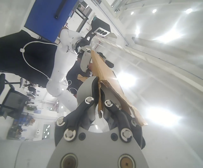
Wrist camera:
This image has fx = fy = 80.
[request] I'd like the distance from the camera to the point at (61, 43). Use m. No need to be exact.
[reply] approximately 0.3 m
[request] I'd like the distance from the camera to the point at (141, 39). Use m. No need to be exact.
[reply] approximately 4.9 m
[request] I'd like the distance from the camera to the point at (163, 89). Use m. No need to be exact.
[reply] approximately 3.8 m
